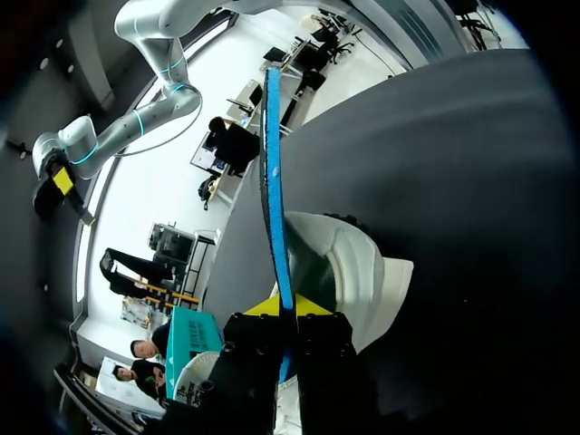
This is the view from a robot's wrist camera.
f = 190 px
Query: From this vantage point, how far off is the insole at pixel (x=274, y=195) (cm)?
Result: 8 cm.
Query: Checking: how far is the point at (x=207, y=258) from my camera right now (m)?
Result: 2.85 m.
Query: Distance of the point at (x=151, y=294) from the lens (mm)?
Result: 1930 mm.
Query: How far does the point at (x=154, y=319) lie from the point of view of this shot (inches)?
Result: 91 in.
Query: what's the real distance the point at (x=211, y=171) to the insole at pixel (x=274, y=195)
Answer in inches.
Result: 110 in.
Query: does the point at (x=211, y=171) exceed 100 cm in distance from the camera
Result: Yes.
